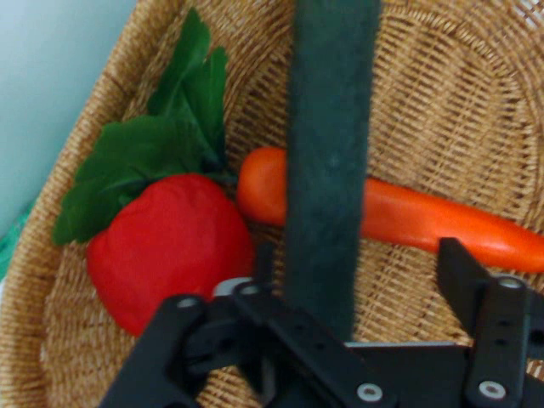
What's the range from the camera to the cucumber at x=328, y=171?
20.7 centimeters.

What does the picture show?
A black gripper reaches over a woven basket holding a long dark green vegetable, an orange carrot with green leaves near its end, and a round red item.

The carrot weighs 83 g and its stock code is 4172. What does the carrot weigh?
83 g

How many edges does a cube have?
A cube has 12 edges.

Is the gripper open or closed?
The gripper is open.

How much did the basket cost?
Can't tell from the photo.

